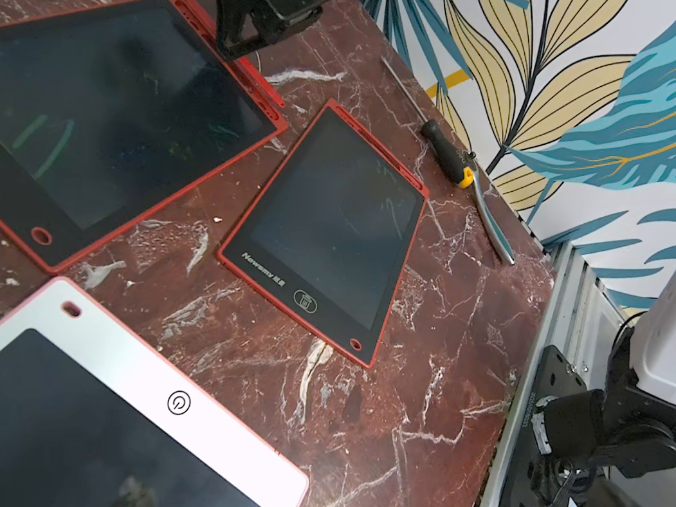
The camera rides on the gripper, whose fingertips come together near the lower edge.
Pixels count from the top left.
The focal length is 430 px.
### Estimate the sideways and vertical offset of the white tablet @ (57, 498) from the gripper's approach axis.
Shift 0.149 m left and 0.101 m down.

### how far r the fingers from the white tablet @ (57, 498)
I estimate 0.193 m.

